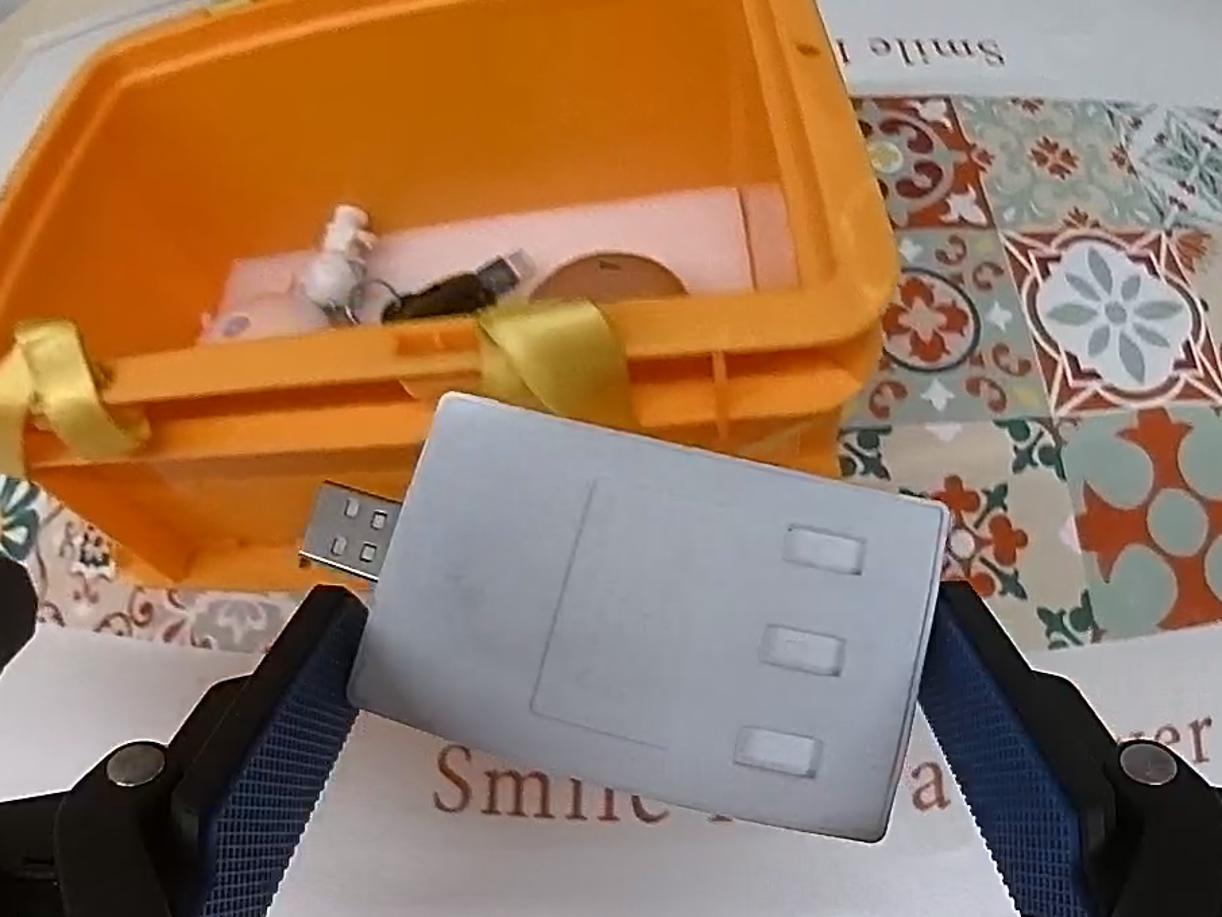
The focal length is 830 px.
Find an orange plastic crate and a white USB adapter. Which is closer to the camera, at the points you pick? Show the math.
Orange plastic crate: at (653, 57), depth ≈ 30.3 cm
White USB adapter: at (676, 623), depth ≈ 10.4 cm
Compare the depths: 10.4 < 30.3
Closer to the camera: white USB adapter
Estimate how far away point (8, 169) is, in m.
0.516
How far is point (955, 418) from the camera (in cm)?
30.8
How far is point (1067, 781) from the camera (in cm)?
6.9
